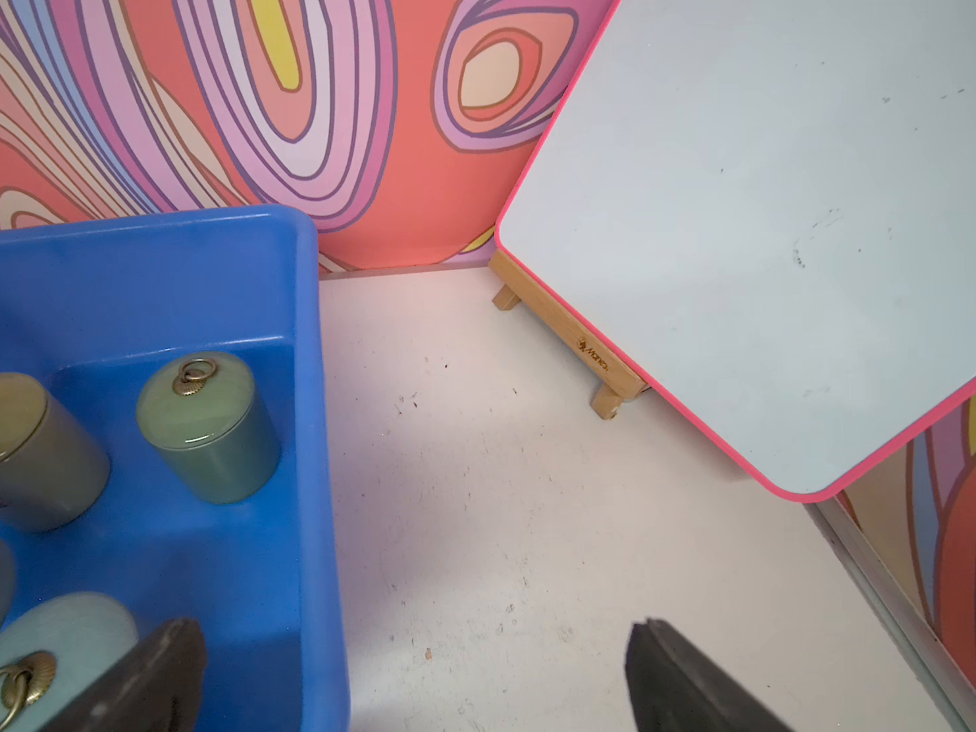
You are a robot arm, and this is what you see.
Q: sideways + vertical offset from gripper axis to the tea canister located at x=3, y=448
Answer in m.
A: Left: 0.27 meters; down: 0.07 meters
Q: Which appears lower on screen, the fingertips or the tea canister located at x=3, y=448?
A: The fingertips
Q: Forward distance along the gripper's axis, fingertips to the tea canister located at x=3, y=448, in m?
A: 0.17 meters
